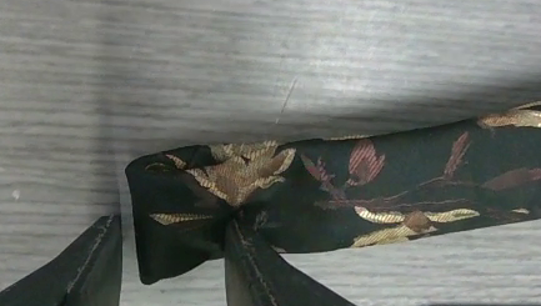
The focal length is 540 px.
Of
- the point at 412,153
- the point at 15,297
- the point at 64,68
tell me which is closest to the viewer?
the point at 15,297

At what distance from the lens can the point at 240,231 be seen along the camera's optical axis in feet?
0.422

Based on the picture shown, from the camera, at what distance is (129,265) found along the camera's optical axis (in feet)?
0.494

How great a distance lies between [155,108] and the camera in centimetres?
13.6

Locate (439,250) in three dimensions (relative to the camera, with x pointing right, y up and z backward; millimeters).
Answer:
(51, -30, -177)

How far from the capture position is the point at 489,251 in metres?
0.183

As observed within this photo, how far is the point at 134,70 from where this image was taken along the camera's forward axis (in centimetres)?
13.1

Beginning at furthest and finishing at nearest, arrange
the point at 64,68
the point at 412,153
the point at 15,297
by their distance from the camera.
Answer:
1. the point at 412,153
2. the point at 64,68
3. the point at 15,297

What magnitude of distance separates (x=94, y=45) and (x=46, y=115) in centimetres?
2.2

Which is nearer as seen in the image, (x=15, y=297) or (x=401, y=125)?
(x=15, y=297)

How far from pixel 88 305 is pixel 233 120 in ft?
0.224

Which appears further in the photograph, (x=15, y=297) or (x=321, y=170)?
(x=321, y=170)

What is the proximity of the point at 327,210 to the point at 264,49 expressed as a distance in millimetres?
46

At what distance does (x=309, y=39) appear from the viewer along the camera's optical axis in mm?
141

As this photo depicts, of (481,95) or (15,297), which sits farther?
(481,95)

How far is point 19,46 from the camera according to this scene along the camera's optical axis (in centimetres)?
12.1

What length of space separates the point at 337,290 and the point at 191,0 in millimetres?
99

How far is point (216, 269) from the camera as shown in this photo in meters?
0.159

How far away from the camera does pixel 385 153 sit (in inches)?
5.87

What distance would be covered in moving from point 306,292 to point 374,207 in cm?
6.4

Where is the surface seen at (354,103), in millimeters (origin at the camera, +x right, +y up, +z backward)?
(22, 13, -151)

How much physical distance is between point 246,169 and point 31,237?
0.203 ft

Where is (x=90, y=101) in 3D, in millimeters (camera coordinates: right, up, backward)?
(-45, 13, -131)
